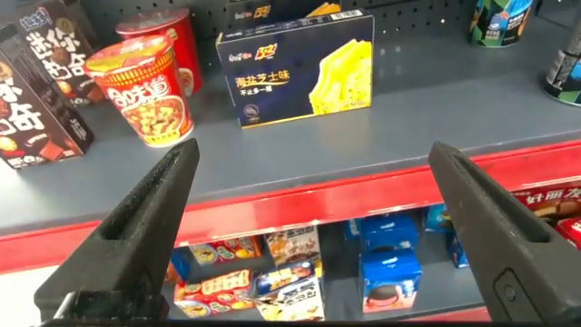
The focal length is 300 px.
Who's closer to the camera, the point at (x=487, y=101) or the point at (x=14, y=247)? The point at (x=14, y=247)
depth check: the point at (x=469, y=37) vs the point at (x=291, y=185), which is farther The point at (x=469, y=37)
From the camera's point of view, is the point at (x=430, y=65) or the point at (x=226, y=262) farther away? The point at (x=226, y=262)
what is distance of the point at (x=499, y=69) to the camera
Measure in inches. 15.4 in
